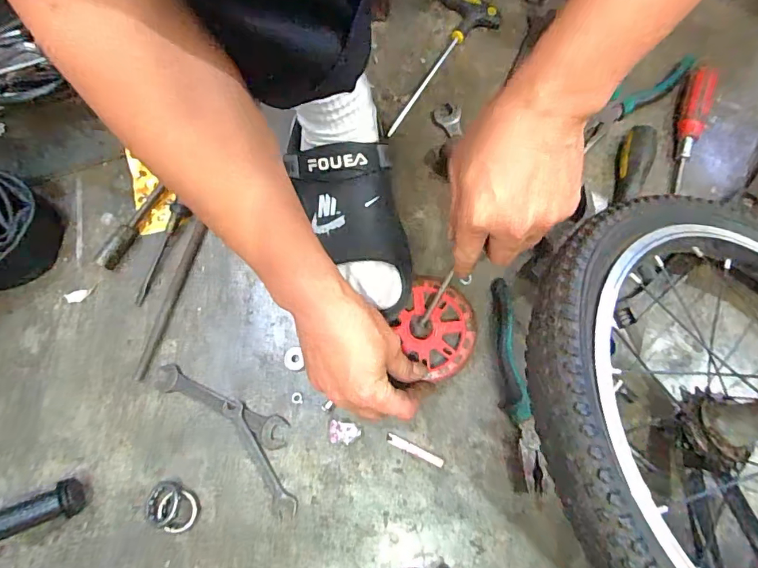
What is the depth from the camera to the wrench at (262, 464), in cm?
43.4
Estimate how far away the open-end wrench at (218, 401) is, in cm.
44.8
